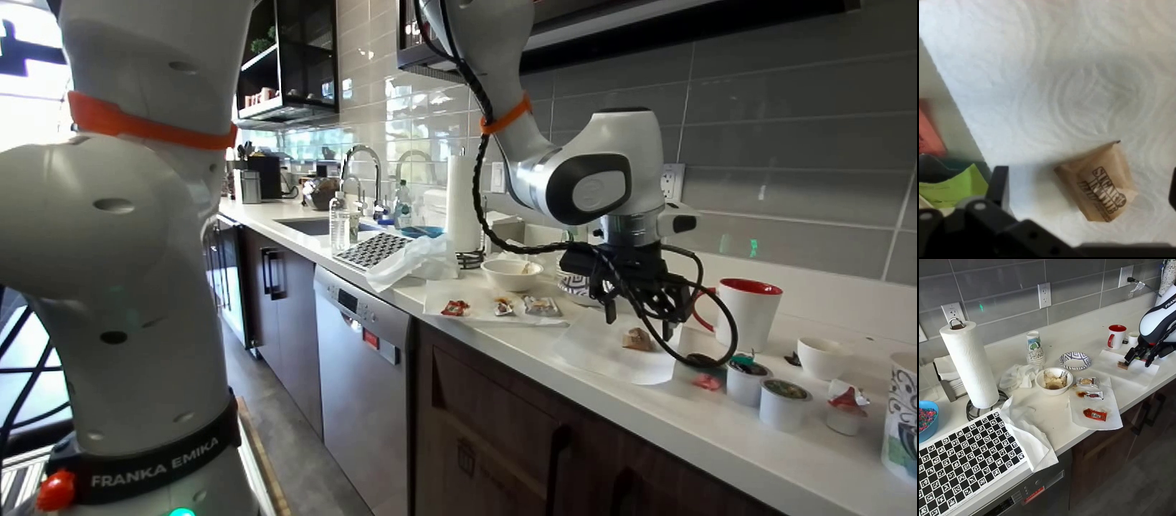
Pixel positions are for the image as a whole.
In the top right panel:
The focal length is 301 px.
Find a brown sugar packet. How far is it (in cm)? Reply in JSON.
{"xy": [1099, 186], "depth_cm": 19.9}
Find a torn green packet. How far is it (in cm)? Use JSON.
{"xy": [948, 186], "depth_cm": 19.0}
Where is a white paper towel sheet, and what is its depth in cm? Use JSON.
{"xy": [1079, 70], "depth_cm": 16.4}
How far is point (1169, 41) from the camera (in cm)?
15.3
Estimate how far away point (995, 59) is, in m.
0.157
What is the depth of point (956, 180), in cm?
18.7
